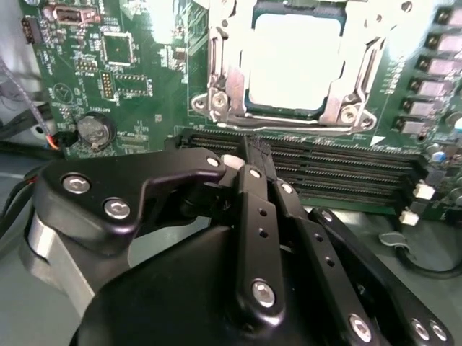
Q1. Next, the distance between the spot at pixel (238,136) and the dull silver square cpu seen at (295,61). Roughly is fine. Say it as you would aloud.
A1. five centimetres

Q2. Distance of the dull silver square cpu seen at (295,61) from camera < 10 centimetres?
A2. no

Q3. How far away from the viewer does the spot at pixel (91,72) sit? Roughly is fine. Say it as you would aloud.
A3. sixteen centimetres

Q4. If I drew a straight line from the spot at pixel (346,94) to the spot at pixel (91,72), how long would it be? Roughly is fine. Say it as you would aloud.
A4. fourteen centimetres

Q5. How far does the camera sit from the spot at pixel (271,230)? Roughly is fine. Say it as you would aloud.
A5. nine centimetres

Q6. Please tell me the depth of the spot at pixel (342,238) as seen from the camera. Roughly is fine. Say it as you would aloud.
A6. eleven centimetres

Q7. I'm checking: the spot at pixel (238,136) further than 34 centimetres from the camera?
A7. no

